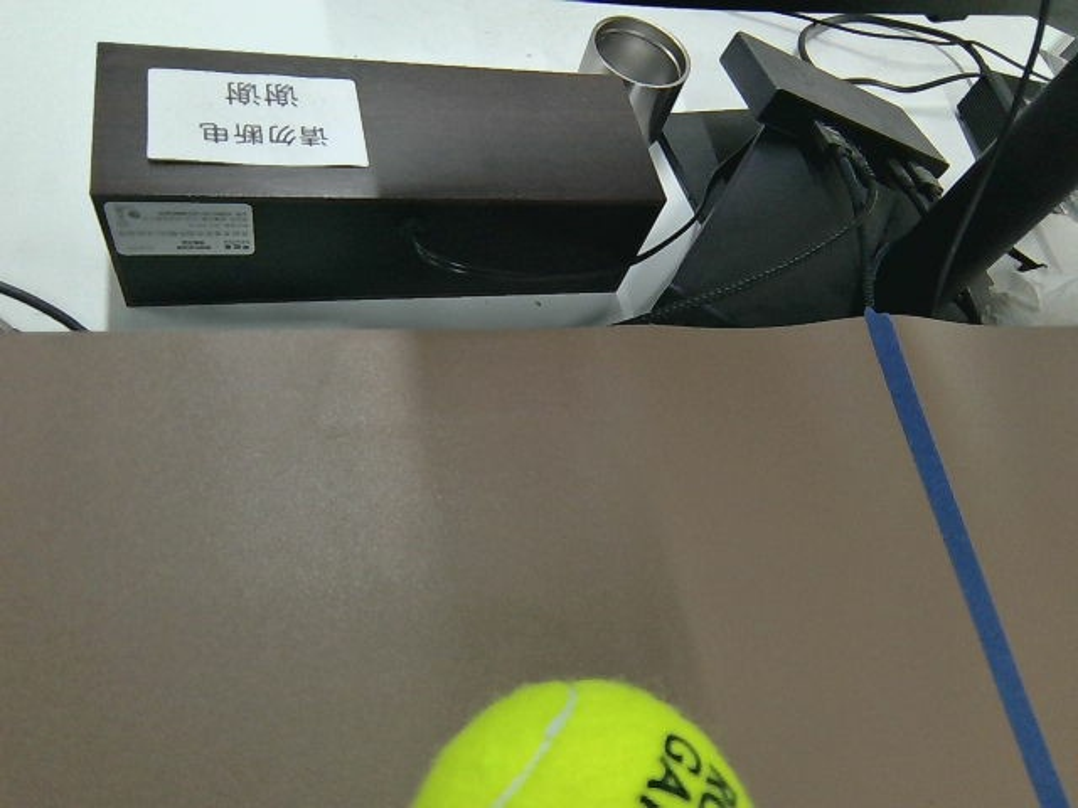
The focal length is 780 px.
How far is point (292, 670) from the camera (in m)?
0.186
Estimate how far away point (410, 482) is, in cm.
21.6
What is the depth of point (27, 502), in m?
0.188
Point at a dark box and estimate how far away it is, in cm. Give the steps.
Position in the image: (511, 184)
Opposite edges: (91, 172), (663, 202)
Apparent size = √((663 - 91)² + (202 - 172)²) = 573 px
Real size ≈ 22.7 cm
Depth = focal length × real size / apparent size = 780 × 22.7 / 573 = 30.9 cm
